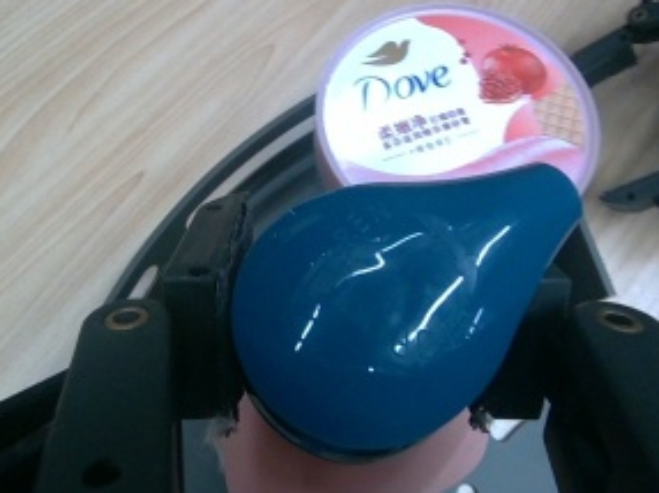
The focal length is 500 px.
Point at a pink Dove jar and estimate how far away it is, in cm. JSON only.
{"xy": [459, 100], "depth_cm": 17.4}
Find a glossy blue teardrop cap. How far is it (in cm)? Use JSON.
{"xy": [397, 298], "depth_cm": 7.3}
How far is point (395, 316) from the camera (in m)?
0.072
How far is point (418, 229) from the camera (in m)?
0.078
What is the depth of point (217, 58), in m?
0.270
